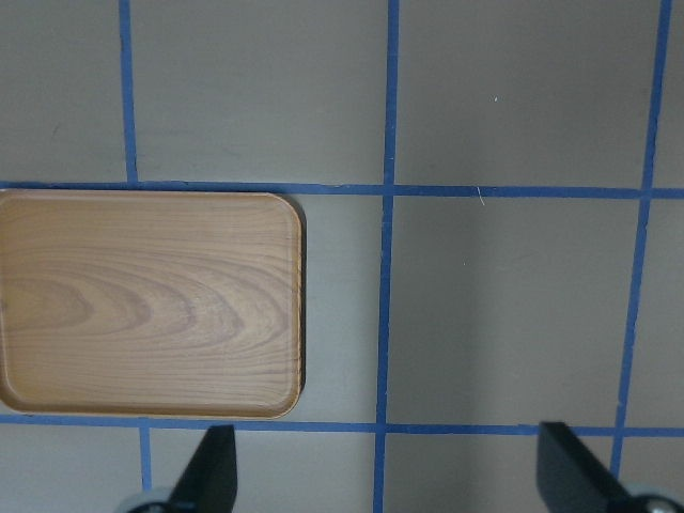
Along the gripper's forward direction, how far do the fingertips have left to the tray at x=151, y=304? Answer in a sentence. Along the gripper's pointing direction, the tray at x=151, y=304 lies ahead of the fingertips by 32.2 cm.
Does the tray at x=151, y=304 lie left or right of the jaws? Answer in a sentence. Relative to my fingers, the tray at x=151, y=304 is on my left.
